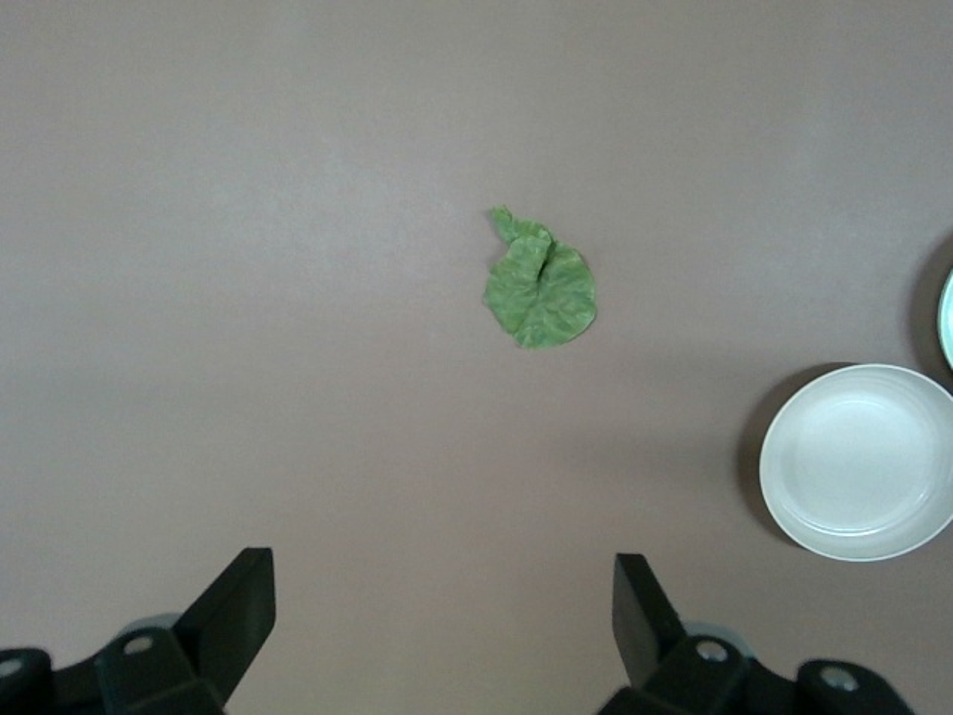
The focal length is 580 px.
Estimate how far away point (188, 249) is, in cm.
60.8
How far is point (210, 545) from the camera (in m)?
0.65
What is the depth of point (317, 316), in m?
0.61
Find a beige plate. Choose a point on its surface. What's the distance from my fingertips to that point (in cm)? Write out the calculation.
Where the fingertips would meet: at (444, 582), depth ≈ 16.4 cm
Beige plate: at (859, 464), depth ≈ 57.1 cm
Ahead = object depth - fingertip depth = 57.1 - 16.4 = 40.7 cm
Right of the fingertips ≈ 38.8 cm
Down from the fingertips ≈ 3.8 cm
Straight-line distance = √(ahead² + right² + down²) = √(40.7² + 38.8² + 3.8²) = 56.4 cm
